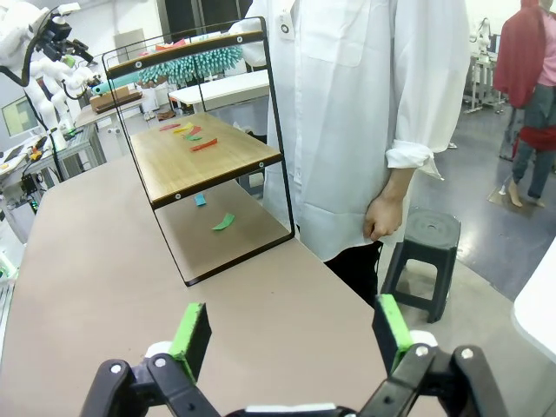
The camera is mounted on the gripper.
<question>Distance of the surface at column 287, row 39 relative to the dark stool at column 430, row 239 in mm? A rough figure will do. Write numbers in words.</question>
<answer>Nine hundred thirty-eight millimetres.</answer>
<question>How far is the surface at column 287, row 39 from where the picture was taken in mm? A rough figure will do. Write numbers in words.</question>
<answer>Five hundred sixty-one millimetres.</answer>
<question>Say whether the dark stool at column 430, row 239 is located less than 2000 millimetres from the camera that shot this.</question>
<answer>Yes.</answer>
<question>Say the depth of the surface at column 432, row 60. Answer in mm. A rough figure will do. Write numbers in words.</question>
<answer>Four hundred fifty millimetres.</answer>
